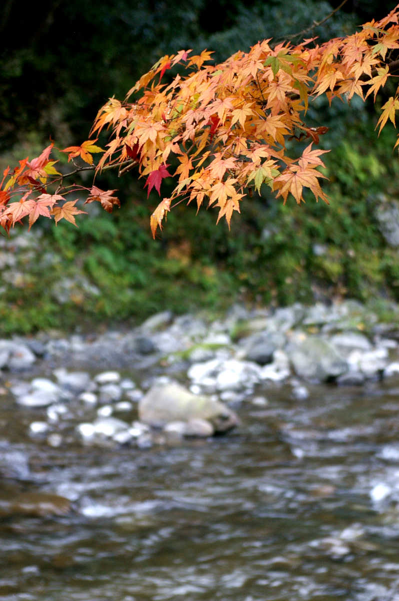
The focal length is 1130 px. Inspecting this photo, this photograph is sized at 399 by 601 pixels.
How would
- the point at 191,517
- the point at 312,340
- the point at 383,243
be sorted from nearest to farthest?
the point at 191,517 → the point at 312,340 → the point at 383,243

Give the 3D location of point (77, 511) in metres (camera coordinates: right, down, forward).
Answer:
(-0.76, 1.32, 7.06)

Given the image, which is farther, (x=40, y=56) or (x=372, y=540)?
(x=40, y=56)

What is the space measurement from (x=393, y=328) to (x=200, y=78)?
13.0 metres

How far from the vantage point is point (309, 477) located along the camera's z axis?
779 centimetres

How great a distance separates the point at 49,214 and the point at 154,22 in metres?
14.5

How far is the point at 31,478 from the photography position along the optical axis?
777cm

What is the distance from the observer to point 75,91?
17750 millimetres

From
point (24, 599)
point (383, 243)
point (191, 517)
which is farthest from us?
point (383, 243)

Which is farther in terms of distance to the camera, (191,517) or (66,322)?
(66,322)

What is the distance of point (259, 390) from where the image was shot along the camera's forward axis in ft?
38.6

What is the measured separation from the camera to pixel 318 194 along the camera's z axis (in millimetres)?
3248

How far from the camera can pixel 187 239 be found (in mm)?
19016

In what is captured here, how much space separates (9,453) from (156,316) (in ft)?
27.7

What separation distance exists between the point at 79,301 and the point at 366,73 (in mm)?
12873

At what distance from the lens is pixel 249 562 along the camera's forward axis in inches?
237

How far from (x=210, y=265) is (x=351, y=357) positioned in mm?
5987

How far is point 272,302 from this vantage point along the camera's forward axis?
18.7 m

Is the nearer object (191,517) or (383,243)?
(191,517)

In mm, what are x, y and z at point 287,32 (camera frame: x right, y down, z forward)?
(1247, -3783, 15898)

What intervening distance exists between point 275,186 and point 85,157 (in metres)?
0.90

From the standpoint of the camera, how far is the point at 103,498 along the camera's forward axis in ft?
24.1

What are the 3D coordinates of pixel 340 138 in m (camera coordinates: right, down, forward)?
(2.60, -2.98, 20.75)
